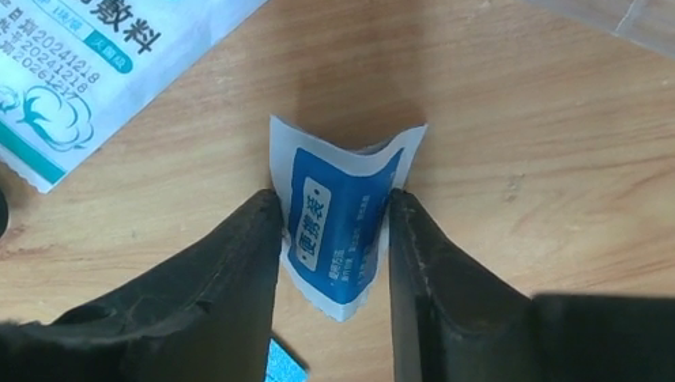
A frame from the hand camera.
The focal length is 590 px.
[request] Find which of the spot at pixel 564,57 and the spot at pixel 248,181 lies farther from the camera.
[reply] the spot at pixel 248,181
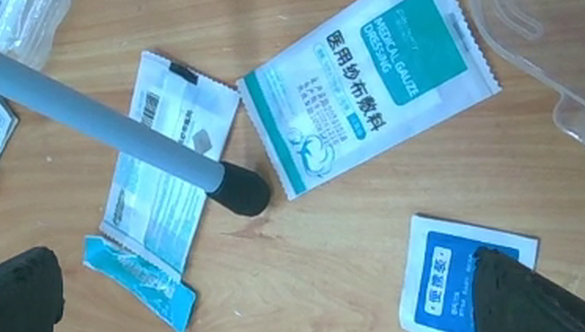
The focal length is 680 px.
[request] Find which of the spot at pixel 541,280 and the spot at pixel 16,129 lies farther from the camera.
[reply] the spot at pixel 16,129
